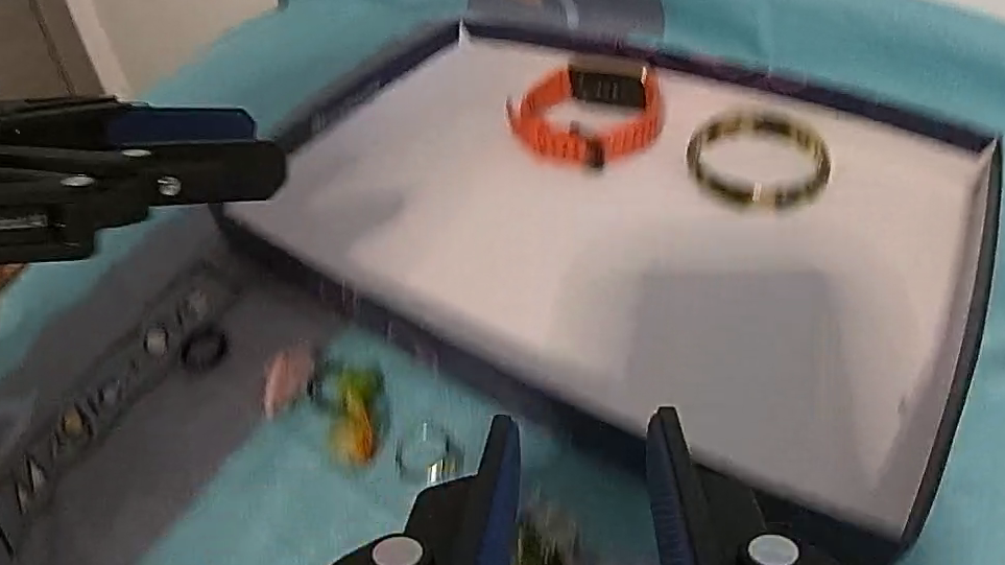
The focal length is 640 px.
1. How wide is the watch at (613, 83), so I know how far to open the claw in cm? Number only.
6.9
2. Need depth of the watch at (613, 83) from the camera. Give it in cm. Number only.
30.0
